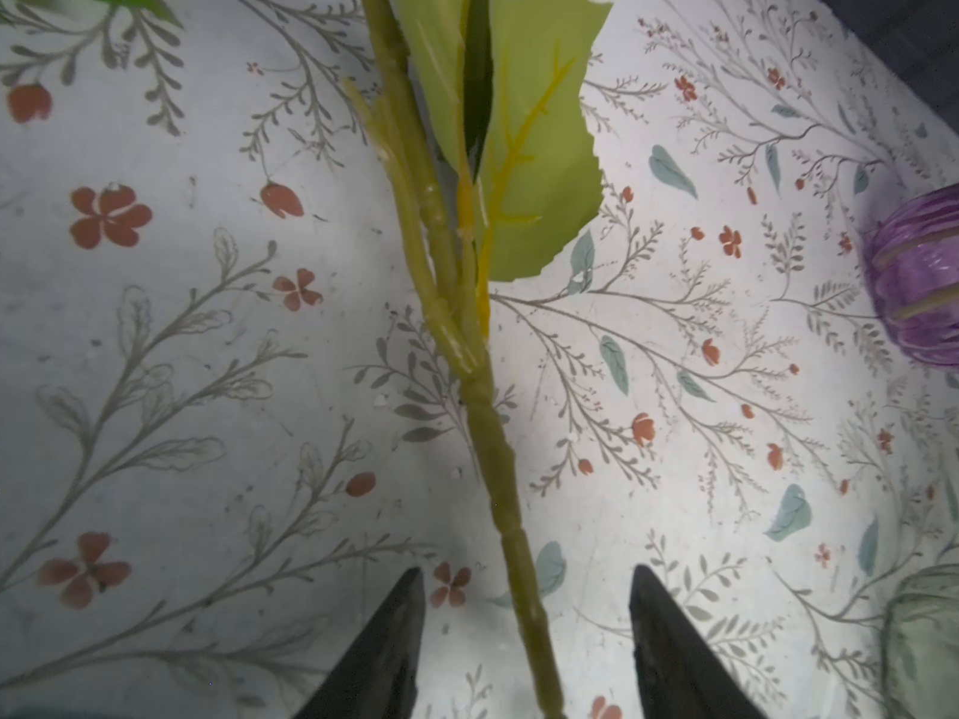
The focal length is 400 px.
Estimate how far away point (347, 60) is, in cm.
13.8
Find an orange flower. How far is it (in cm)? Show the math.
Pixel: (118, 226)
Endpoints: (109, 186), (112, 241)
Size in the image = sqrt((112 - 109)**2 + (241 - 186)**2) = 55 px
Actual size ~ 1.4 cm
Depth = focal length * actual size / size in the image = 400 * 1.4 / 55 = 10.2 cm
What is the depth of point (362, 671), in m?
0.07
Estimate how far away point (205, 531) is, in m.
0.10
